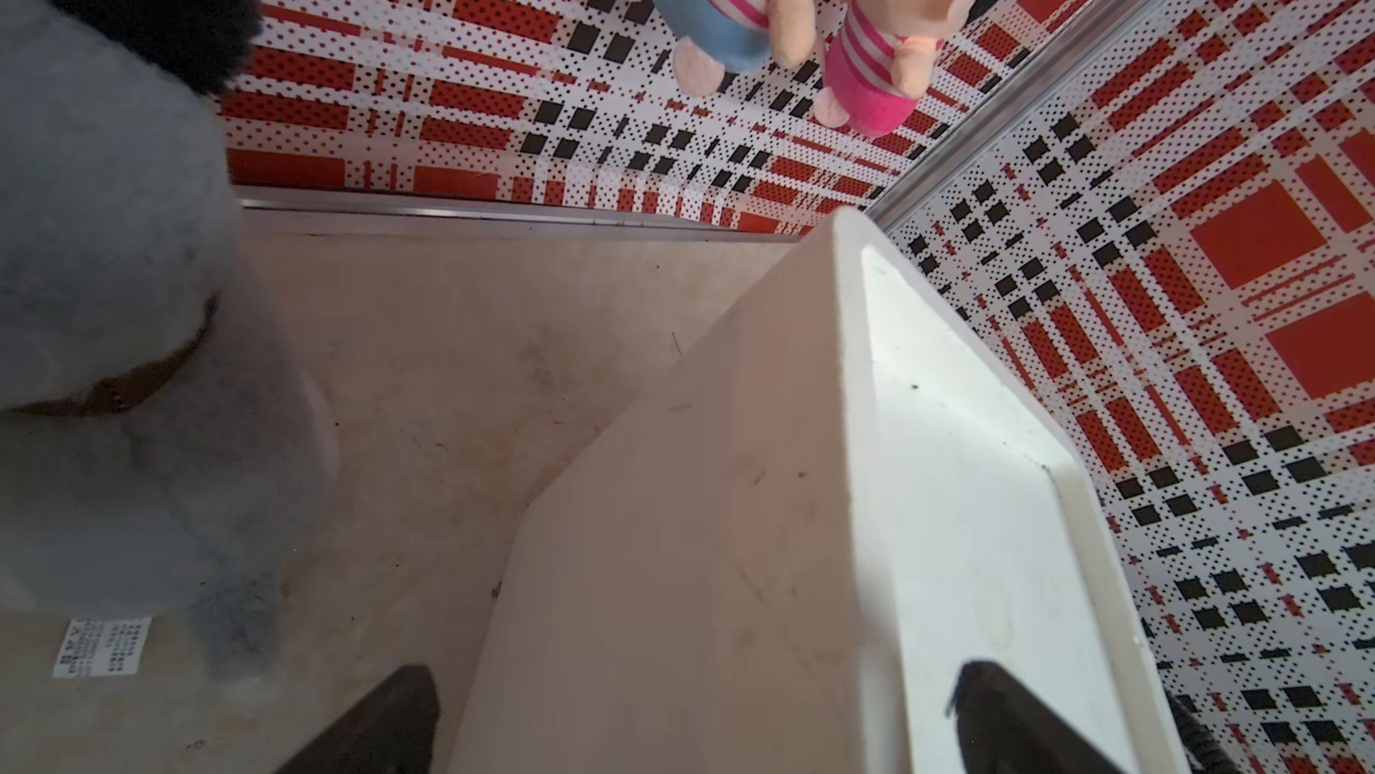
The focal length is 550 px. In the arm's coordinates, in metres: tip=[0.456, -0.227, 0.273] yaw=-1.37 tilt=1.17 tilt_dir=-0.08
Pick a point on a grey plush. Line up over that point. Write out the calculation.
Grey plush: at (73, 278)
Where the gripper would land: (417, 762)
Gap right in the image ≈ -0.137 m
Gap up in the image ≈ 0.087 m
Image right, in the arm's axes = (cos(yaw), sin(yaw)) = (cos(-1.37), sin(-1.37)) = (0.199, -0.980)
Image up, in the arm's axes = (-sin(yaw), cos(yaw)) = (0.980, 0.199)
Move = gap right · image right + gap up · image up = -0.137 · (0.199, -0.980) + 0.087 · (0.980, 0.199) = (0.058, 0.152) m
Goal = tip + move = (0.456, -0.227) + (0.058, 0.152) = (0.514, -0.075) m
Distance to move = √(0.058² + 0.152²) = 0.163 m
Already lined up (within 0.02 m)? 0.163 ≥ 0.02, so no
